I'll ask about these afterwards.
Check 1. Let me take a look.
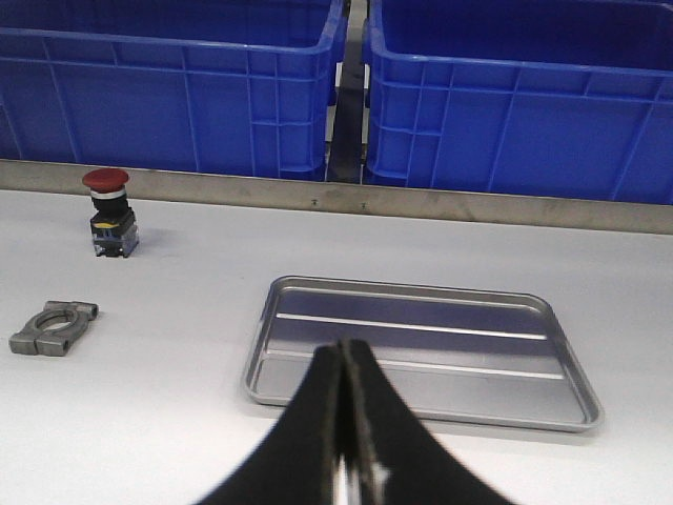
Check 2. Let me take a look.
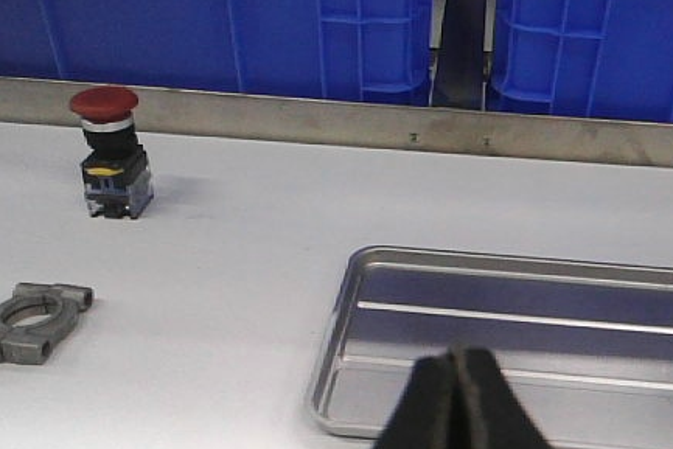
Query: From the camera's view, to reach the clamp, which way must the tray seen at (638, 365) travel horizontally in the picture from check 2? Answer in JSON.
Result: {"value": "left"}
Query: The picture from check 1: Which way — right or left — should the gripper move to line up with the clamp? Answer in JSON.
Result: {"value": "left"}
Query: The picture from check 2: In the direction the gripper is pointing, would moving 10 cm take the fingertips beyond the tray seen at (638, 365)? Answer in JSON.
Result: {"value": false}
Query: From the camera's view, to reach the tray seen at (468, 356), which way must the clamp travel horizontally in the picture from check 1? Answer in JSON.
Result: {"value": "right"}
